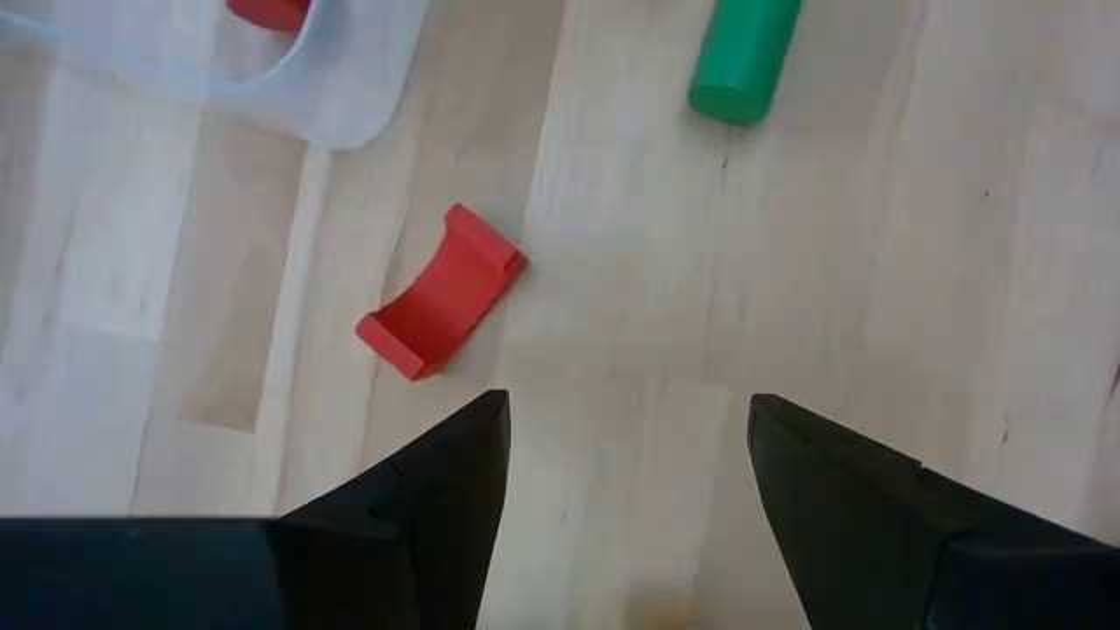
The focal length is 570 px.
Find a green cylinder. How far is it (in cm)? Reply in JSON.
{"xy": [753, 25], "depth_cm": 19.8}
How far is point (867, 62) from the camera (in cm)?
22.4
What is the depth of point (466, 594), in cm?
8.0
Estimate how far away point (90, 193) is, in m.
0.237
